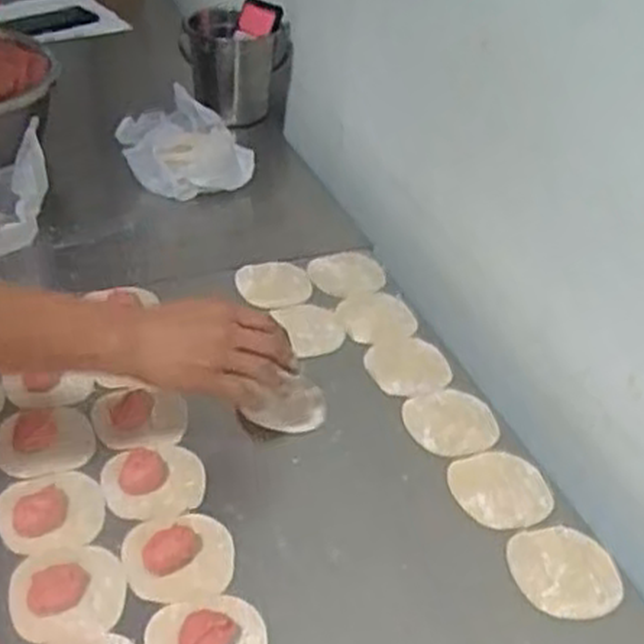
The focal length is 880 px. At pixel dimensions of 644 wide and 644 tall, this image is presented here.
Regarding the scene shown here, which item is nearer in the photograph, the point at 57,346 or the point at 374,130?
the point at 57,346

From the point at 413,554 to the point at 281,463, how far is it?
138 millimetres

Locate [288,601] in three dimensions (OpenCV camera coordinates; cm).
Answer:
(-2.4, 19.6, 62.7)

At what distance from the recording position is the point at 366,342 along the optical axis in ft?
2.82

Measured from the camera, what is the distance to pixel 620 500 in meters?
0.74

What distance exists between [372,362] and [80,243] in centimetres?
33.8

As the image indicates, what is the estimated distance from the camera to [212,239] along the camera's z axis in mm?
1000

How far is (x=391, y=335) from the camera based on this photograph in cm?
87.0

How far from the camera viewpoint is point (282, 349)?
2.342 ft

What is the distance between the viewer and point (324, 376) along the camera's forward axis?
0.84 m

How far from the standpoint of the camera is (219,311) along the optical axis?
26.49 inches

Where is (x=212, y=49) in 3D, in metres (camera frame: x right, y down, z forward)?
(-0.141, -0.349, 1.118)

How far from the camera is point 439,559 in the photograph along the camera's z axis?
0.67m

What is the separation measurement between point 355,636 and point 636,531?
27.0 cm

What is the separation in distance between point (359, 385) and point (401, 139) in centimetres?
41.9

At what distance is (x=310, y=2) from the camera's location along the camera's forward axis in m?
1.09

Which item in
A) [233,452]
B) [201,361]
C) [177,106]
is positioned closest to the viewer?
[201,361]

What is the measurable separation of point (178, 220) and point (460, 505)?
50.0cm

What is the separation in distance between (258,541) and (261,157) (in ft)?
2.16

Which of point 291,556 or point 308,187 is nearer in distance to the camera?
point 291,556

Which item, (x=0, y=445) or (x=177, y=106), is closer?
(x=0, y=445)

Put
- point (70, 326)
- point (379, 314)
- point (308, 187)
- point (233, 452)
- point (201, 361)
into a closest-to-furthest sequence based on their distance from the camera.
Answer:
point (70, 326)
point (201, 361)
point (233, 452)
point (379, 314)
point (308, 187)

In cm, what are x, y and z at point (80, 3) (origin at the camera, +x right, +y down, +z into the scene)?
(-44.3, -58.4, 158.0)
